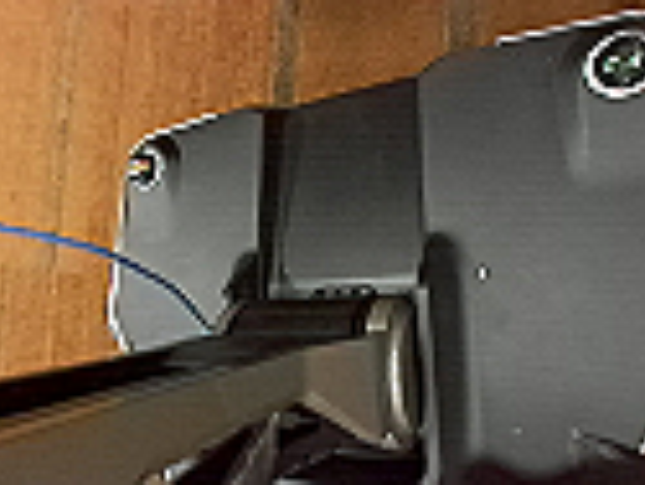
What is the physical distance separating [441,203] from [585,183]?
12.0cm

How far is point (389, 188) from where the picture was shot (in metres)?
0.485

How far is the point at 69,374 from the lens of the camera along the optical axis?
0.818 ft

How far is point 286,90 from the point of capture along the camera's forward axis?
0.856 m

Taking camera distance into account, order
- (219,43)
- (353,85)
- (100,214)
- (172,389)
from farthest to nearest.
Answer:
(100,214) > (219,43) > (353,85) > (172,389)

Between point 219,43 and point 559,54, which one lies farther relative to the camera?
point 219,43

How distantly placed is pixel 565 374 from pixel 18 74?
1398mm

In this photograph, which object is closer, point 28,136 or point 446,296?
point 446,296

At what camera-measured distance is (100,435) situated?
16.2 centimetres

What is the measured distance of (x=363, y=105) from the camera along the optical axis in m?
0.533

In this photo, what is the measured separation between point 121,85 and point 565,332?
40.90 inches

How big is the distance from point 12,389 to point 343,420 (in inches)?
7.14

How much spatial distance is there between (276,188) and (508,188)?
0.262 m

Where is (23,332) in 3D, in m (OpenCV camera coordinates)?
(-0.725, 0.220, 1.180)

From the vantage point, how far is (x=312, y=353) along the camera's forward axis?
0.920 ft

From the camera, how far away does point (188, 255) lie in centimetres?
56.3

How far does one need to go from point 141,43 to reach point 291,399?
39.38 inches

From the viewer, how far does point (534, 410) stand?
361mm

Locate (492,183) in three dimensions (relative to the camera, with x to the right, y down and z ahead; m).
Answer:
(0.151, -0.053, 0.406)

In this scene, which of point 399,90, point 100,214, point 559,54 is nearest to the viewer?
point 559,54

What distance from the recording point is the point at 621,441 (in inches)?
12.99

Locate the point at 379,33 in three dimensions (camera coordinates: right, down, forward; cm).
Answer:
(9.5, -34.9, 77.2)

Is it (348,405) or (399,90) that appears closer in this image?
(348,405)
